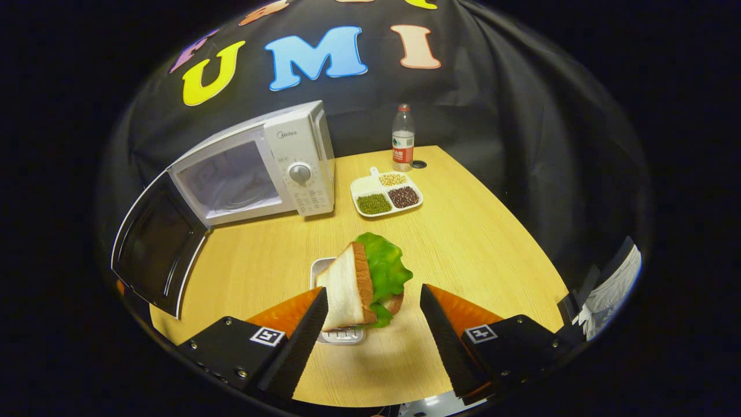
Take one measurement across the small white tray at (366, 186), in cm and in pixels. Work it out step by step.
True size: about 15.8 cm
Edges: (352, 197), (413, 182)
Size in pixels = sqrt((413 - 352)^2 + (197 - 182)^2) = 63 px
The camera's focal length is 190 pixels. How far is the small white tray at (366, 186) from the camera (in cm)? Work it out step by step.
Depth = focal length * true size / size in pixels = 190 * 15.8 / 63 = 47.7 cm
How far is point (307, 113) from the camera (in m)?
0.248
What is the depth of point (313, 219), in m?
0.409
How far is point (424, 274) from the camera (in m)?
0.289
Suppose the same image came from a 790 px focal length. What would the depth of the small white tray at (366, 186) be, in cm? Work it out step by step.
Depth = focal length * true size / size in pixels = 790 * 15.8 / 63 = 198.1 cm
